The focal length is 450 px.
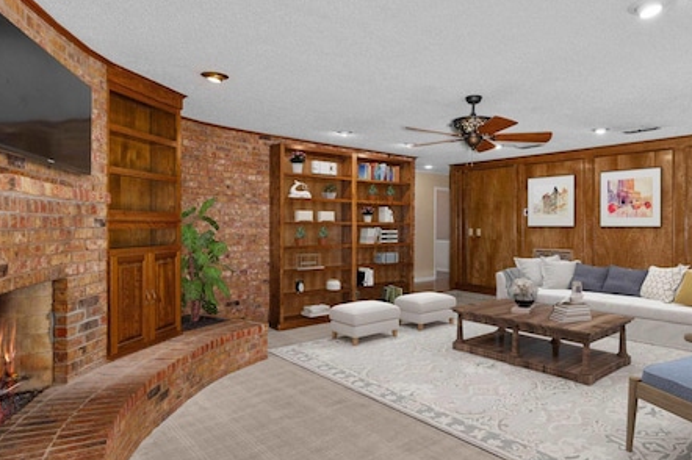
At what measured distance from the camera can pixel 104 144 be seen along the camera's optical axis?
11.5 feet

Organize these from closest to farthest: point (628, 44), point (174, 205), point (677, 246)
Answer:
point (628, 44)
point (174, 205)
point (677, 246)

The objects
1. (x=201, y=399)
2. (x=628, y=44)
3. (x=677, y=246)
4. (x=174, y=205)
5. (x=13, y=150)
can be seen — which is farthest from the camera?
(x=677, y=246)

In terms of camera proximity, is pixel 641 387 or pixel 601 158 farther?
pixel 601 158

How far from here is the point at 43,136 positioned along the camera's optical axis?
2.58m

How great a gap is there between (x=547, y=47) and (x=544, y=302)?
382cm

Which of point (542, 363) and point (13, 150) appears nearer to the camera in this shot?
point (13, 150)

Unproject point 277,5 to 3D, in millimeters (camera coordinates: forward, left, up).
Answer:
(2444, 347, 1197)

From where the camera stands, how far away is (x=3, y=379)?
2761 mm

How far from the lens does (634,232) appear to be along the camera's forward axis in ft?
19.7

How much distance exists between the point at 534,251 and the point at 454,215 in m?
1.85

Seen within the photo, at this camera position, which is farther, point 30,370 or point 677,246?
point 677,246

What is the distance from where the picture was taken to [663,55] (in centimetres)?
286

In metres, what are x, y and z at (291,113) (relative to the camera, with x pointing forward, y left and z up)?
(4.80, 0.54, 1.23)

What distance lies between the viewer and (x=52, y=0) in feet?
8.30

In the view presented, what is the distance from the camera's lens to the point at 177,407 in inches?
135

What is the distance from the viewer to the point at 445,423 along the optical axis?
292 centimetres

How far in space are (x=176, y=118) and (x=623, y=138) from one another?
5513 mm

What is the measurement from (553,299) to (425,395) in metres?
3.11

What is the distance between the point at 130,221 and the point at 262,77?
1.56 meters

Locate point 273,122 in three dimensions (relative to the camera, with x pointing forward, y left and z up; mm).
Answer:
(5288, 807, 1236)

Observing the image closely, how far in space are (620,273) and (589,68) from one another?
3645 millimetres

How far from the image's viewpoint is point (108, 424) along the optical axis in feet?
7.96
